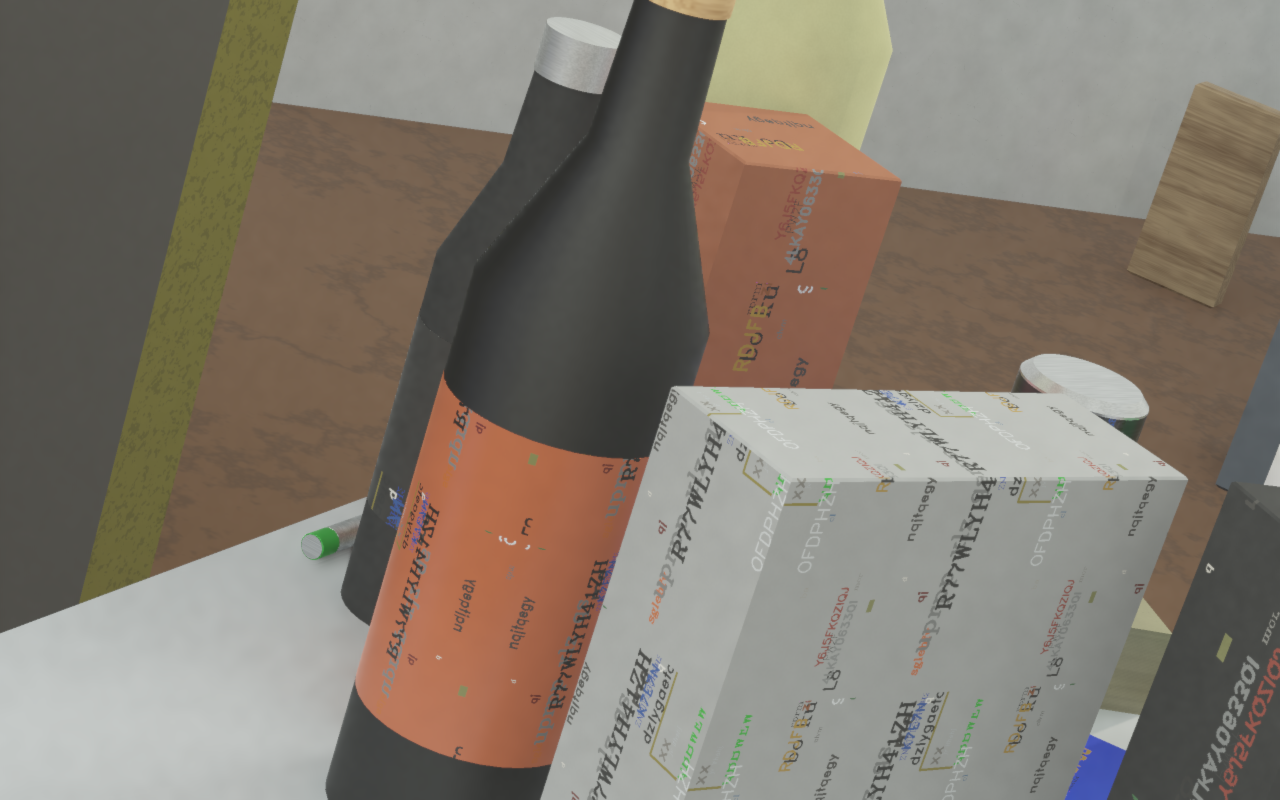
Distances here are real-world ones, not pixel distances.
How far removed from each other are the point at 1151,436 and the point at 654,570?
9.780 feet

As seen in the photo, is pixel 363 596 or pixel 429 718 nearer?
pixel 429 718

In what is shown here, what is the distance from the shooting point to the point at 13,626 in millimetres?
1585

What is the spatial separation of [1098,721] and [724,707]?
0.423 m

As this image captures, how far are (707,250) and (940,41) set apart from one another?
342.8 centimetres

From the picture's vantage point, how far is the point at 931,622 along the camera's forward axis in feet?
2.863

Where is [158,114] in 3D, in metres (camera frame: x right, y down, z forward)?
(-0.238, -0.141, 1.502)

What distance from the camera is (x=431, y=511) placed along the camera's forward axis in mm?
941

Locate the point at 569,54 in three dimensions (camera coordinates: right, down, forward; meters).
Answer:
(-0.024, -0.119, 1.049)

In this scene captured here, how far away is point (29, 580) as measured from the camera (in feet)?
5.182

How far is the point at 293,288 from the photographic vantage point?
3.375m

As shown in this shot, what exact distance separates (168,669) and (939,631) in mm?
298

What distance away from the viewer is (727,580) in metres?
0.833

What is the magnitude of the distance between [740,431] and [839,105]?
33.5cm

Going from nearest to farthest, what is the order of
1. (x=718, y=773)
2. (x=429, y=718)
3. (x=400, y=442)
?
(x=718, y=773) → (x=429, y=718) → (x=400, y=442)

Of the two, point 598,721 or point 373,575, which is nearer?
point 598,721

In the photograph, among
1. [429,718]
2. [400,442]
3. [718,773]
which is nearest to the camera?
[718,773]

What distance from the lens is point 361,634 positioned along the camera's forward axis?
110.7cm

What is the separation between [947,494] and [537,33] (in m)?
3.328

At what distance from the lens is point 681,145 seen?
911 mm

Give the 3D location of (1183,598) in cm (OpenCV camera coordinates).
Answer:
(58.9, 21.5, 328.8)

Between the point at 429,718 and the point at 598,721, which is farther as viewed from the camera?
the point at 429,718

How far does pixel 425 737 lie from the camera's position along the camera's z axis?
37.57 inches
